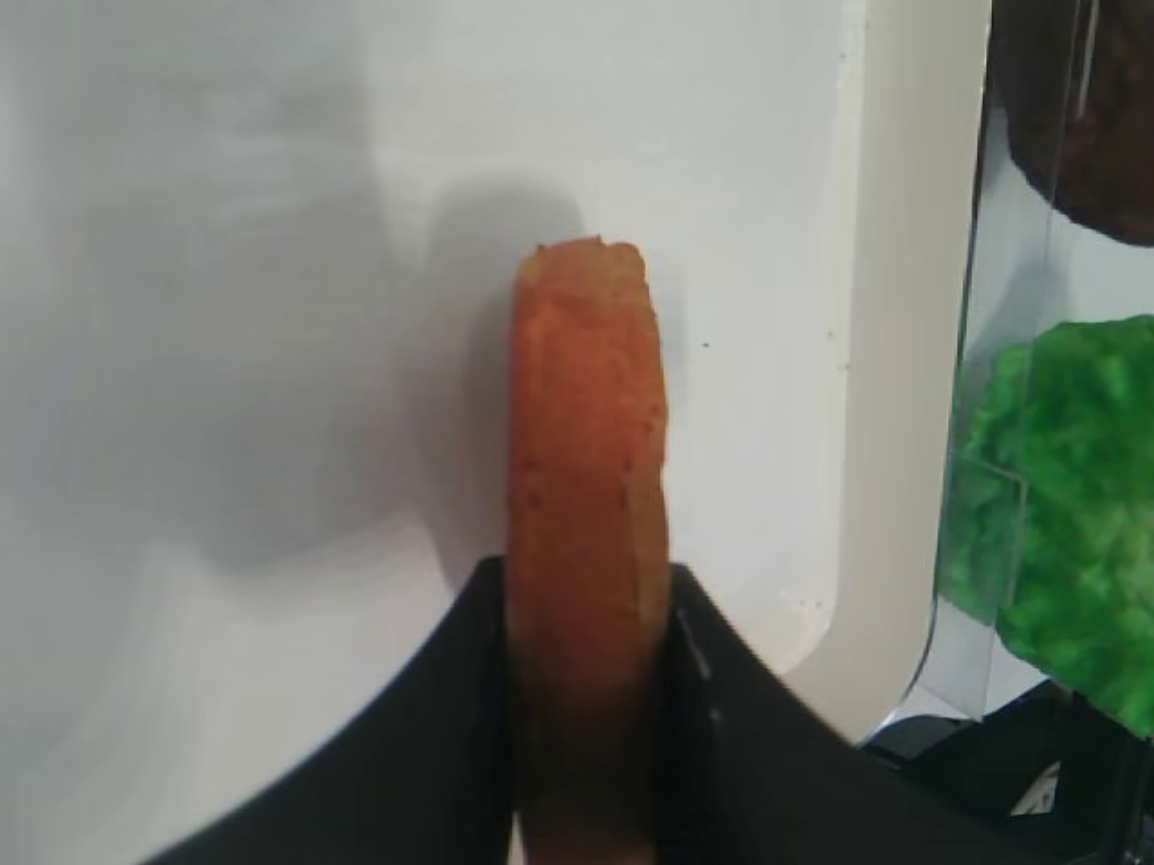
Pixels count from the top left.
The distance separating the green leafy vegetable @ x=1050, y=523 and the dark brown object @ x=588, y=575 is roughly 21 cm.
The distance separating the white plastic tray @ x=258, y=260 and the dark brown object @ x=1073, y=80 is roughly 18 cm.
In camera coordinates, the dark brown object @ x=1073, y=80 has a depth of 20 cm.
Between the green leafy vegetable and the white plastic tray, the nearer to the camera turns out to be the white plastic tray.
